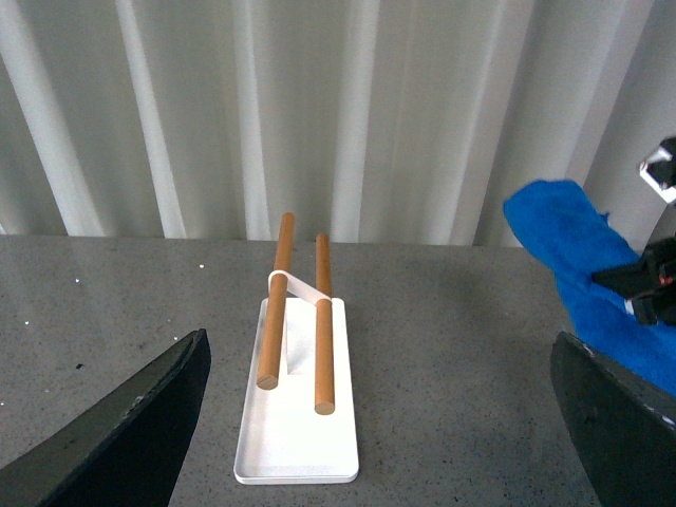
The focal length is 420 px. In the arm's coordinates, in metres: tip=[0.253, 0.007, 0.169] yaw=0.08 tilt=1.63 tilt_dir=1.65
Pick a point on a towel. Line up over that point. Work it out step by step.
Towel: pixel (592, 275)
Spot straight below the gripper: below the picture
Error right in the picture ≈ 0.185 m
Error up in the picture ≈ 0.192 m
Picture right, in the arm's axes = (cos(yaw), sin(yaw)) = (cos(0.08), sin(0.08)) = (0.997, 0.080)
Picture up, in the arm's axes = (-sin(yaw), cos(yaw)) = (-0.080, 0.997)
Move = error right × picture right + error up × picture up = 0.185 × (0.997, 0.080) + 0.192 × (-0.080, 0.997) = (0.169, 0.206) m
Goal = tip + move = (0.253, 0.007) + (0.169, 0.206) = (0.422, 0.213) m
Length of the move = √(0.169² + 0.206²) = 0.266 m
Lined up already (within 0.02 m)? 0.266 ≥ 0.02, so no
